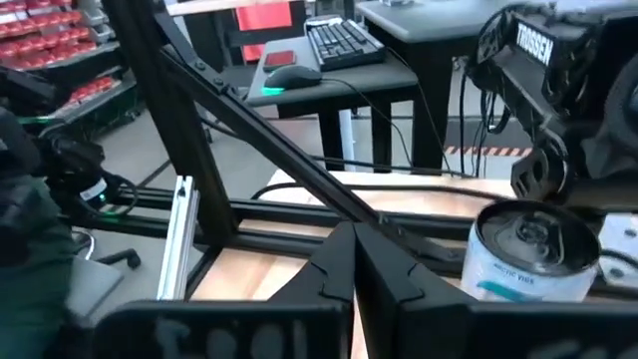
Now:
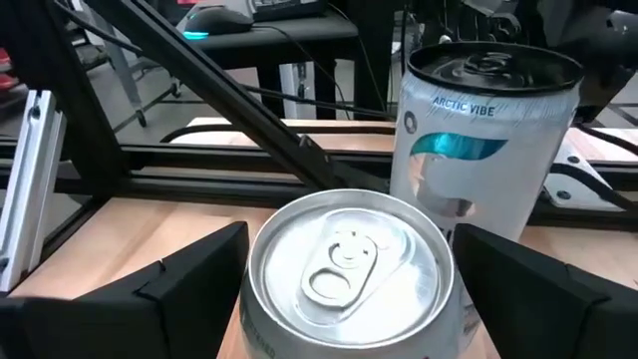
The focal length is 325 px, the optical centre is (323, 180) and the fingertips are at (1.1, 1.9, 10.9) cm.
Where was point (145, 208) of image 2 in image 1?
[251, 259]
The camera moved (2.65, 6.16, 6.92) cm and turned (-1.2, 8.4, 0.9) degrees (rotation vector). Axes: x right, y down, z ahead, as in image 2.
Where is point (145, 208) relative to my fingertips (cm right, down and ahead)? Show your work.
Match in image 1: (251, 259)
Lens distortion: small
Corrected for the turn = (251, 259) rotated by (1.2, -8.4, -0.9) degrees = (201, 257)
Disparity in x = 201 - 145 = 56 px
Pixels from centre = 201 - 323 = -122 px
Depth = (focal length × move right - pixels from centre × move ahead) / disparity = (325 × 2.65 - (-122) × 6.92) / 56 = (861.25 - (-844.24)) / 56 = 1705.49 / 56 = 30.5 cm
Right of the camera ≈ -16.9 cm
Down from the camera ≈ 2.7 cm
Offset = (right, down, depth) - fingertips = (-16.9, 2.7, 30.5) - (1.1, 1.9, 10.9) = (-18.0, 0.8, 19.6) cm
Would closing now pinch that exact spot? no
